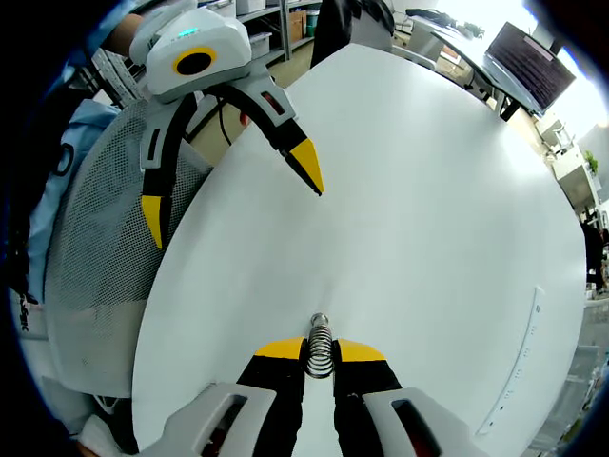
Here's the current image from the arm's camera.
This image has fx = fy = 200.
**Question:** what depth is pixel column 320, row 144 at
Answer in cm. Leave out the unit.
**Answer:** 24.0

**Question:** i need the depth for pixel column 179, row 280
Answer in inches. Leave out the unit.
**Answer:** 7.9

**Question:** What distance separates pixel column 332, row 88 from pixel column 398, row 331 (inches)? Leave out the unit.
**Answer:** 14.7

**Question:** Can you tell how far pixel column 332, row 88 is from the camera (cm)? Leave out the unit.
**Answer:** 27.2

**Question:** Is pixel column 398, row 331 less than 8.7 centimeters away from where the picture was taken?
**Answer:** no

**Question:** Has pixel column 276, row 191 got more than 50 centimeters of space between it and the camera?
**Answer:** no

